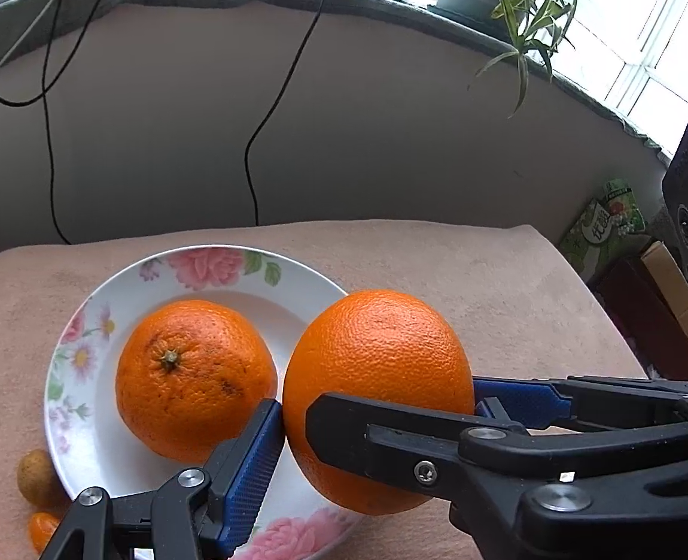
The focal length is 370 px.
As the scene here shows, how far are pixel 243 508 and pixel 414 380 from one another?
5.6 cm

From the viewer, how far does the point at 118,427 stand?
0.471ft

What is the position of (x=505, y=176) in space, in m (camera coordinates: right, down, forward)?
(0.257, -0.172, 0.538)

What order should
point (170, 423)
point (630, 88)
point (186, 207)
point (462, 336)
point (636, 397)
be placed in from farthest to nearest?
point (630, 88)
point (186, 207)
point (462, 336)
point (170, 423)
point (636, 397)

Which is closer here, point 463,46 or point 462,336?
point 462,336

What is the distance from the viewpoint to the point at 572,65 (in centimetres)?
124.3

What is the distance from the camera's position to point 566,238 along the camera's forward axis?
731 millimetres

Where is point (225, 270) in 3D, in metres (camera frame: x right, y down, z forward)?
(-0.072, -0.006, 0.214)

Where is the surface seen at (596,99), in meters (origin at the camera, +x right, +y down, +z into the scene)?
(0.417, -0.323, 0.462)

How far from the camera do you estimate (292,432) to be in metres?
0.10

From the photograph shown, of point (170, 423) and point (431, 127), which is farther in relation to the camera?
point (431, 127)

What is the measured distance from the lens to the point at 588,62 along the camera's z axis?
4.031 ft

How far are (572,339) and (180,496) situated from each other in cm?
33.4

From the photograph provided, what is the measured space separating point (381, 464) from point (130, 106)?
0.37 metres

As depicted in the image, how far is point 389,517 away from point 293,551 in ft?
0.20

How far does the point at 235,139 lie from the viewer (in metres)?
0.36

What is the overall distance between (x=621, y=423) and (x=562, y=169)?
0.62 metres

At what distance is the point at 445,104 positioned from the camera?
1.349ft

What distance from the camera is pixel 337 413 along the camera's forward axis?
0.275 feet

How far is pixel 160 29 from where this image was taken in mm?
247

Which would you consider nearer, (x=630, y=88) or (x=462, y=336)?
(x=462, y=336)

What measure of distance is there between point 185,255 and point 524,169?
0.54 metres

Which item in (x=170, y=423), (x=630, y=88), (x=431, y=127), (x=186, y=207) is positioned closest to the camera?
(x=170, y=423)
